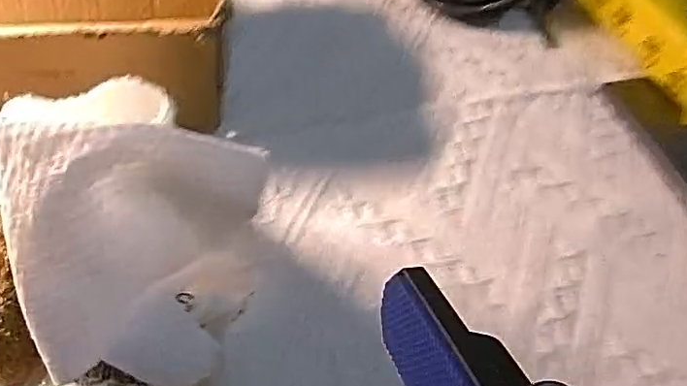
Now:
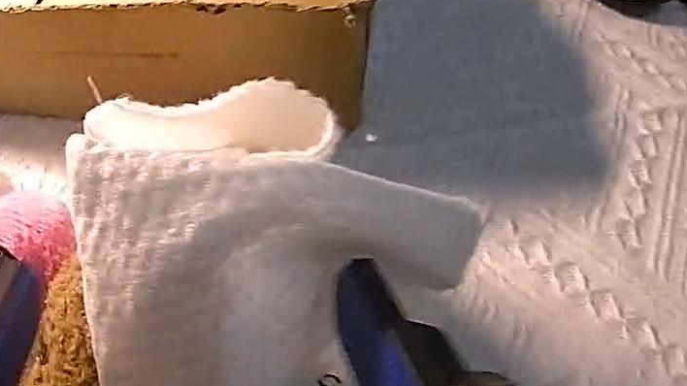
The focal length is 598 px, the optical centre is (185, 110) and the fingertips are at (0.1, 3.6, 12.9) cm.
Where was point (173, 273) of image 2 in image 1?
[56, 192]
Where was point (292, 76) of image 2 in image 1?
[145, 75]
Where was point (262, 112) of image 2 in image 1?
[122, 98]
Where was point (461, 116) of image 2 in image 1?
[306, 114]
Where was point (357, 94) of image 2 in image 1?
[215, 100]
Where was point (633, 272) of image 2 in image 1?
[451, 226]
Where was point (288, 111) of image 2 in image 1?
[140, 96]
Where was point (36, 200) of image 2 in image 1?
out of view
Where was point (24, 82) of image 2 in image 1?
out of view
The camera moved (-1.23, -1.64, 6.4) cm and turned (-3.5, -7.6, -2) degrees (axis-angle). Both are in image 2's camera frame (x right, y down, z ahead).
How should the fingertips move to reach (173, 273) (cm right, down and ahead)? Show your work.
In image 1: (56, 192)
Lens distortion: small
With the camera's turn undone = (56, 192) rotated by (3.5, 7.6, 2) degrees = (136, 151)
Disparity in y = 151 - 273 = -122 px
Pixels from centre = 151 - 110 = 41 px
Depth = (focal length * move down - pixels from centre * move ahead) / disparity = (598 * (-1.64) - 41 * 6.4) / (-122) = (-980.72 - 262.4) / (-122) = -1243.12 / (-122) = 10.2 cm
Right of the camera = (x - centre x) * depth / focal length = (173 - 185) * 10.2 / 598 = -0.2 cm
Down from the camera = (y - centre y) * depth / focal length = (273 - 110) * 10.2 / 598 = 2.8 cm
From the fingertips = (right, down, depth) - fingertips = (-0.2, 2.8, 10.2) - (0.1, 3.6, 12.9) = (-0.3, -0.8, -2.7) cm
Between the fingers? maybe
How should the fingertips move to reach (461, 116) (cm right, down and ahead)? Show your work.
In image 1: (306, 114)
Lens distortion: too large to triangulate
Estimated depth ≈ 23.7 cm
Right of the camera ≈ 11.8 cm
Down from the camera ≈ 0.3 cm
From the fingertips = (right, down, depth) - fingertips = (11.8, 0.3, 23.7) - (0.1, 3.6, 12.9) = (11.7, -3.3, 10.8) cm
Between the fingers? no
